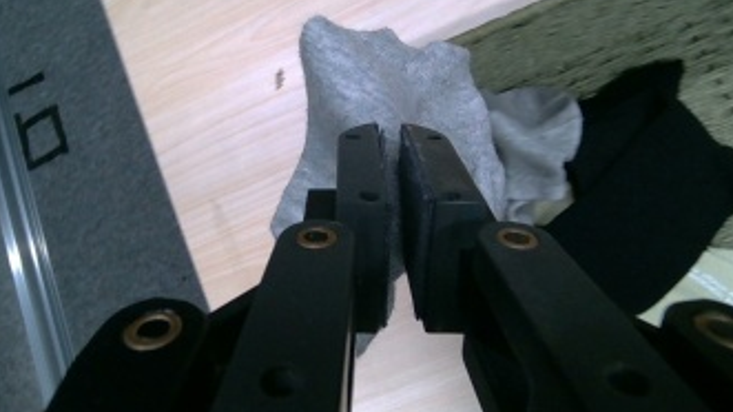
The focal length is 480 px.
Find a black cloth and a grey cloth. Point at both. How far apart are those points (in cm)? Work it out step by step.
Black cloth: at (661, 182), depth ≈ 28.3 cm
Grey cloth: at (534, 111), depth ≈ 30.3 cm
Gap across the image ≈ 8.1 cm
Depth gap = 30.3 − 28.3 = 2.0 cm
Distance = √(gap across the image² + depth gap²) = √(8.1² + 2.0²) = 8.3 cm
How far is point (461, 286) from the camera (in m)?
0.086
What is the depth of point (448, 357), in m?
0.320
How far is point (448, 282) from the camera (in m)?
0.087
